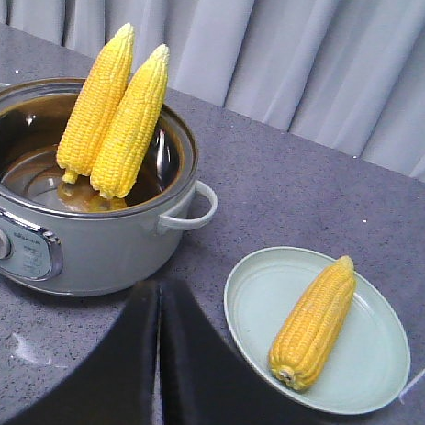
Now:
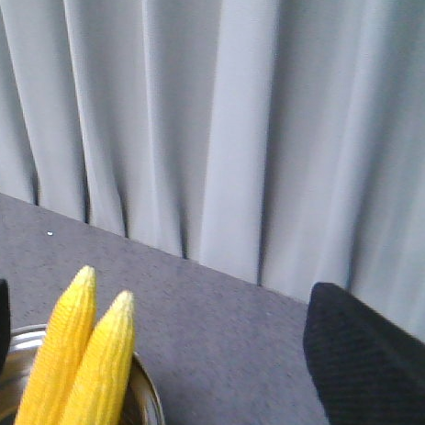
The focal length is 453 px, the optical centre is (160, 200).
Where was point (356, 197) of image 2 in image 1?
[324, 18]
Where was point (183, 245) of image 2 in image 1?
hidden
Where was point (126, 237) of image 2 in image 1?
hidden
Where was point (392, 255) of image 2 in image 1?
[337, 76]
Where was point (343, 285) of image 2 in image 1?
[295, 102]
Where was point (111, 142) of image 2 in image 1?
out of view
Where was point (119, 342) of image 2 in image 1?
[159, 80]
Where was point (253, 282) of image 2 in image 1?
[220, 105]
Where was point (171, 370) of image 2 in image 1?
hidden
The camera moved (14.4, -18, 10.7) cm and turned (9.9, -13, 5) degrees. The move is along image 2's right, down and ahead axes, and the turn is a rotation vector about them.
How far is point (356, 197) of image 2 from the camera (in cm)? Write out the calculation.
In image 1: (324, 18)
Lens distortion: small
Without the rotation = (324, 18) rotated by (-9.9, 13, -5) degrees = (424, 71)
Parallax in y = 71 - 197 = -126 px
Pixels from centre = 71 - 200 = -129 px
Depth = (focal length * move down - pixels from centre * move ahead) / parallax = (453 * (-18) - (-129) * 10.7) / (-126) = (-8154 - (-1380.3)) / (-126) = -6773.7 / (-126) = 53.8 cm
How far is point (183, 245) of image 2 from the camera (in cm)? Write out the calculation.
In image 1: hidden, so can't triangulate
Depth by eye ~ 76.0 cm
